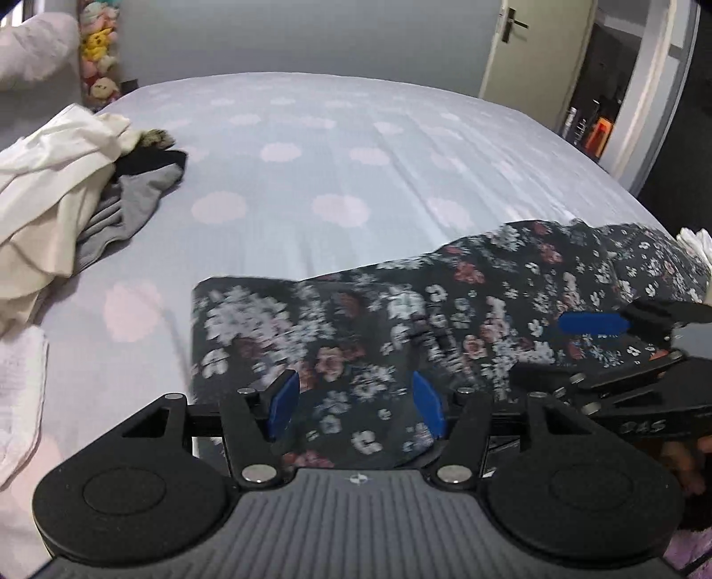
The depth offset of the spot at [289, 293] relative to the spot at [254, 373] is 1.4in.
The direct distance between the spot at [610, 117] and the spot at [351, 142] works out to 119.6in.
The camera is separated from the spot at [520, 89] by 59.6in.
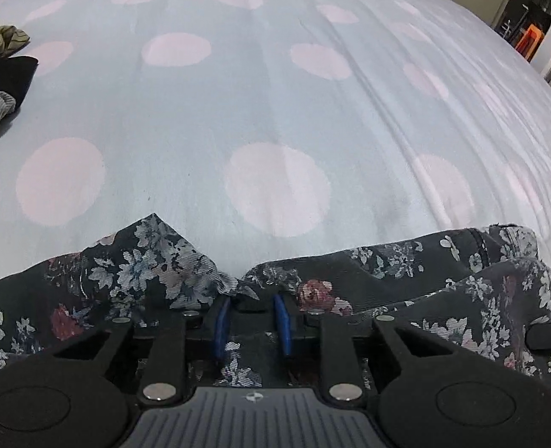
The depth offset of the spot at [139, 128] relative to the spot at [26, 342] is 4.1in.
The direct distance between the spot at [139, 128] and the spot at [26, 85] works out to 5.5in.
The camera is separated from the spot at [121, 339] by 3.0in.
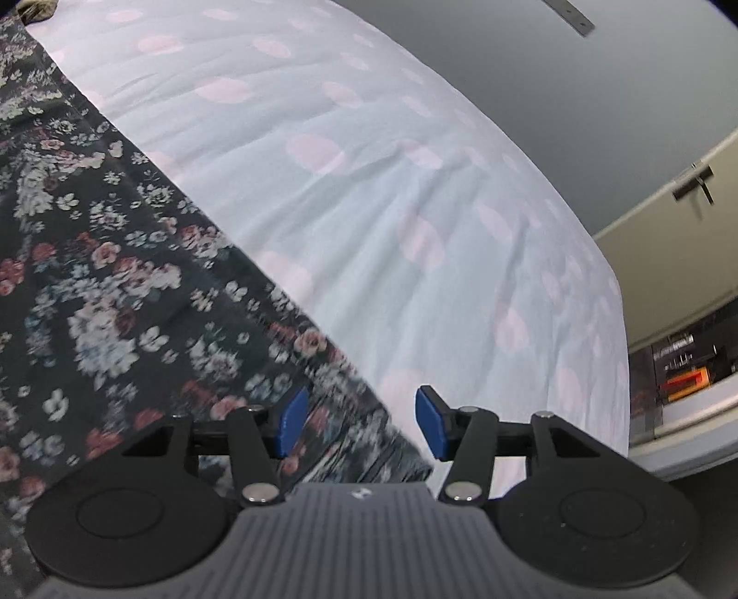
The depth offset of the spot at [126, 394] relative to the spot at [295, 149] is -6.6in.
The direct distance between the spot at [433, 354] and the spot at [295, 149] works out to 9.8in.
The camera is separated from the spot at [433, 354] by 12.1in.
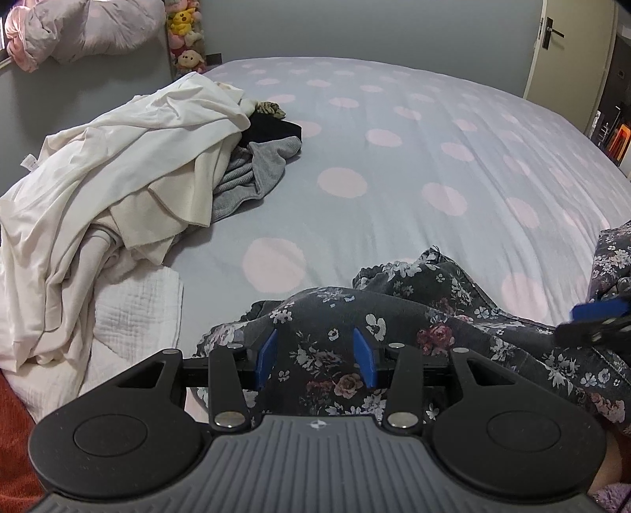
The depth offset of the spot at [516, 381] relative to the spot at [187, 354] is -6.4in.
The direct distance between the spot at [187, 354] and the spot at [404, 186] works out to 13.5in.
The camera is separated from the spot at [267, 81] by 28.2in.
